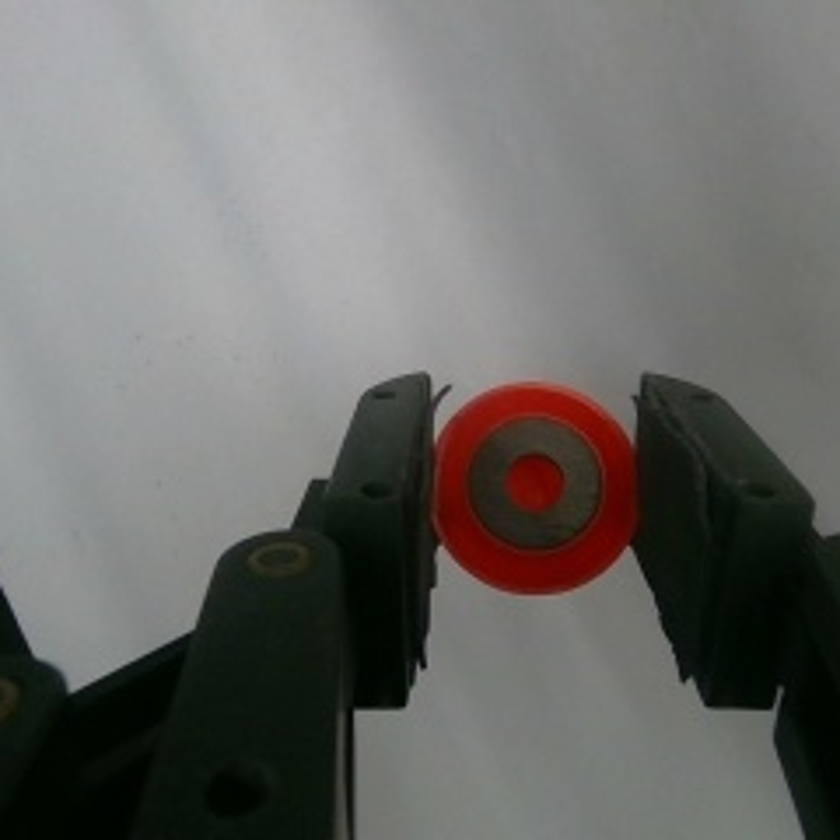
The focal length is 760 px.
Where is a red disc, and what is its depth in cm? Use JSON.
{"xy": [523, 568], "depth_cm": 8.5}
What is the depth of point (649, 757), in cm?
15.4
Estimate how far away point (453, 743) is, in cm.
15.6
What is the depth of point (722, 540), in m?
0.072
